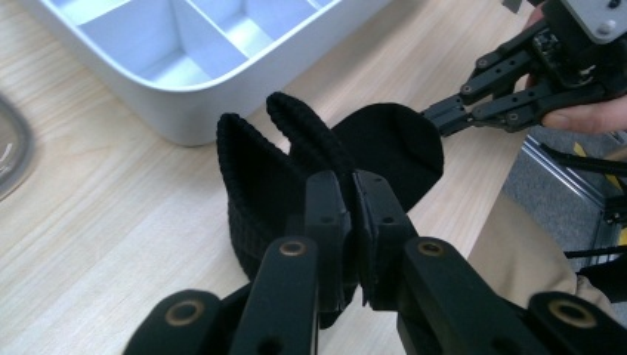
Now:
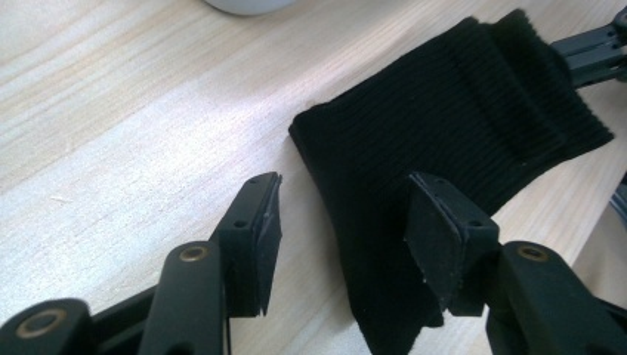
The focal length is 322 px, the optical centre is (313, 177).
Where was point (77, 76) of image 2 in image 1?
[98, 208]
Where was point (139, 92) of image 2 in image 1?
[138, 211]
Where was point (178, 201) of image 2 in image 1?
[171, 279]
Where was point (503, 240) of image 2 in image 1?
hidden
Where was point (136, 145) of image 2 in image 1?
[140, 246]
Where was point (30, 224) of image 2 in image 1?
[81, 309]
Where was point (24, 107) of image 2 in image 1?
[68, 236]
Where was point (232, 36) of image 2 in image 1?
[194, 159]
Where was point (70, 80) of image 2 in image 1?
[93, 212]
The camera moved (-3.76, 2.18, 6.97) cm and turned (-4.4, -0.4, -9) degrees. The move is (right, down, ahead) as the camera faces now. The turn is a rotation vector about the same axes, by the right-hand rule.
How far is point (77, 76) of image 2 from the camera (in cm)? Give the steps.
Match in image 1: (98, 208)
Lens distortion: small
Corrected for the turn = (98, 208) rotated by (4.4, 0.4, 9) degrees = (101, 150)
Disparity in y = 150 − 76 = 74 px
Pixels from centre = 150 − 177 = -27 px
Depth = (focal length × move down − pixels from centre × move ahead) / disparity = (322 × 2.18 − (-27) × 6.97) / 74 = (701.96 − (-188.19)) / 74 = 890.15 / 74 = 12.0 cm
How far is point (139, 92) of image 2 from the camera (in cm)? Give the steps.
Match in image 1: (138, 211)
Lens distortion: small
Corrected for the turn = (138, 211) rotated by (4.4, 0.4, 9) degrees = (140, 159)
Disparity in y = 159 − 92 = 67 px
Pixels from centre = 159 − 177 = -18 px
Depth = (focal length × move down − pixels from centre × move ahead) / disparity = (322 × 2.18 − (-18) × 6.97) / 67 = (701.96 − (-125.46)) / 67 = 827.42 / 67 = 12.3 cm
